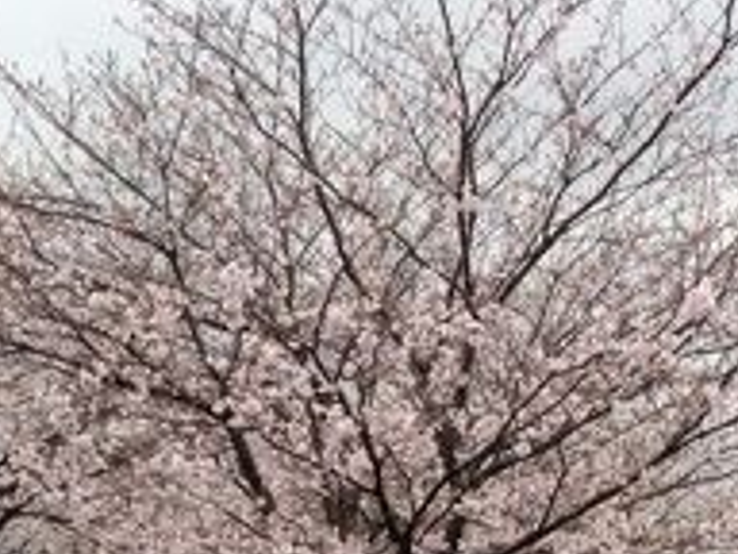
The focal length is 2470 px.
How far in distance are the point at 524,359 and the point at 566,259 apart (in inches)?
39.6

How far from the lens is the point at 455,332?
12820mm

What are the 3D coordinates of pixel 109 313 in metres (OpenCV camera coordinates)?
(-1.41, 0.20, 13.38)

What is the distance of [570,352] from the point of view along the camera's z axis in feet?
43.1

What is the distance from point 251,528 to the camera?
13.9 metres

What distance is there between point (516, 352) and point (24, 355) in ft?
9.71

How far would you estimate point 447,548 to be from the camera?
13490 millimetres

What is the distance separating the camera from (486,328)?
12.9 meters

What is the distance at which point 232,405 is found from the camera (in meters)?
13.2

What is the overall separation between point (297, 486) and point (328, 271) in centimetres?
124

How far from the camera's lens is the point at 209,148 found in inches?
538

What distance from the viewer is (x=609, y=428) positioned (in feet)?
44.5

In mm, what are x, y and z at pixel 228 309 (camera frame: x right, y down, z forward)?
(-745, 173, 13069)

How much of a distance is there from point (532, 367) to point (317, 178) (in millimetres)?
1516

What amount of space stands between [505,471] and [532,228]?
1349 mm

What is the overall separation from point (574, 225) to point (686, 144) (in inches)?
29.6

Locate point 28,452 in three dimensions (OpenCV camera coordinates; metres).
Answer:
(-2.14, 1.10, 15.47)

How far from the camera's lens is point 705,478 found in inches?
569
